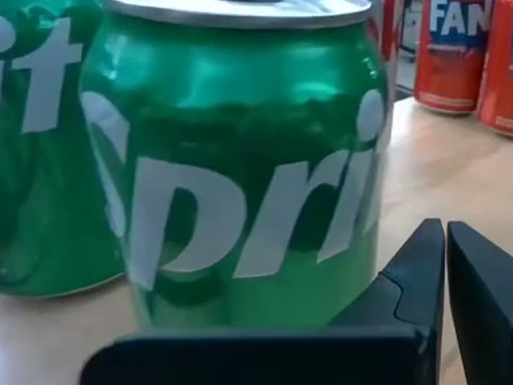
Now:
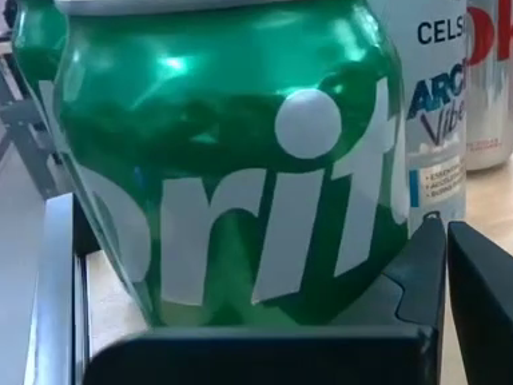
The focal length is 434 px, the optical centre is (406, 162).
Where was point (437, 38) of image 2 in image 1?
hidden
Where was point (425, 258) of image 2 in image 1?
on the gripper
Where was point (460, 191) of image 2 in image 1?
hidden
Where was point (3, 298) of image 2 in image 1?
out of view
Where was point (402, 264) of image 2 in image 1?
on the gripper
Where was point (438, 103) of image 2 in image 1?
hidden
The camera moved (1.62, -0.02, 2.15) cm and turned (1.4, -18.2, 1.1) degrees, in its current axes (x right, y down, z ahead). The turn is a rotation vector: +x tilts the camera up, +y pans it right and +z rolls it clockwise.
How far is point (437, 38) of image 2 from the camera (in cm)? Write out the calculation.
In image 1: hidden, so can't triangulate
Estimated depth ≈ 14.8 cm
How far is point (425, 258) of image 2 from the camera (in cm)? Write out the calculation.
In image 1: it moves with the camera, so can't triangulate
Estimated depth ≈ 8.1 cm
